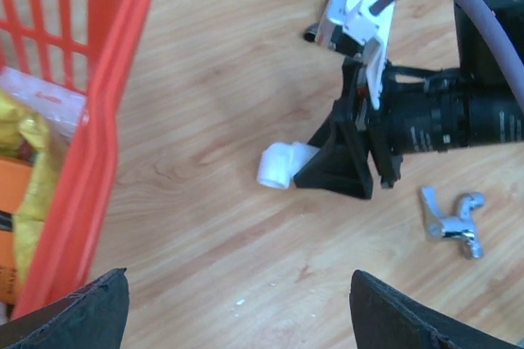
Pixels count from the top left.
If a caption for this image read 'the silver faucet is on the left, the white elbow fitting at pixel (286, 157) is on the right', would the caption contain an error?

Yes

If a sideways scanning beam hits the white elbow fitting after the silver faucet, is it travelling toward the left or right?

Left

